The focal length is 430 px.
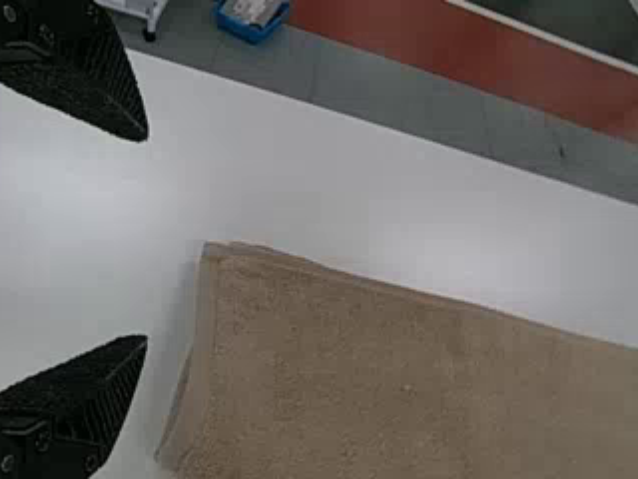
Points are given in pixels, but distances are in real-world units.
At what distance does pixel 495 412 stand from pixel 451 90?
2001mm

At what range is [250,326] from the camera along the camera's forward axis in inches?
11.52

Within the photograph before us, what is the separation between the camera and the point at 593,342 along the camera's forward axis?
1.190 ft

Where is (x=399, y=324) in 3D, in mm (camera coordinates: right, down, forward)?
(61, 64, 327)

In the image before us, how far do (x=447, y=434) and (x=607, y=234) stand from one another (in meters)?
0.30

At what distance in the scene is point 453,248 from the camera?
1.271 ft

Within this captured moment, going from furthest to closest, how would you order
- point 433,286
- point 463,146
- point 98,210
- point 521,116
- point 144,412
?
point 521,116 > point 463,146 > point 433,286 > point 98,210 > point 144,412

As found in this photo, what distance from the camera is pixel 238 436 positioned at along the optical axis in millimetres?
255

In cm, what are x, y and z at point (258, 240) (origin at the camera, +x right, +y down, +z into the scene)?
(-4.7, 0.1, 33.6)

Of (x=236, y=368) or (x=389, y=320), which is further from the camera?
(x=389, y=320)

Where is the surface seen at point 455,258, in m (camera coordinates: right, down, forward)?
(0.120, 0.017, 0.381)

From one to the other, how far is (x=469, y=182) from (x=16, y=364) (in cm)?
40.1

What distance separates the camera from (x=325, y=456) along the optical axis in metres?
0.26

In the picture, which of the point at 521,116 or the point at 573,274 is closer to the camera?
the point at 573,274

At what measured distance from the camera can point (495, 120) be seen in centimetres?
201.9

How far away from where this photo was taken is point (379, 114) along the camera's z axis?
1.80 meters

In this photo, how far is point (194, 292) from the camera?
0.982 feet

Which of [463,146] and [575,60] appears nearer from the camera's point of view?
[463,146]

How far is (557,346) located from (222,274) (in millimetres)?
272

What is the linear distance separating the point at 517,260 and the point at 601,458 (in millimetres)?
166

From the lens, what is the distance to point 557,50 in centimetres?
261.2

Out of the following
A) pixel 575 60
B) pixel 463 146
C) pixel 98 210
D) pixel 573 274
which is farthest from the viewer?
pixel 575 60

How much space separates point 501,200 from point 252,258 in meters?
0.27
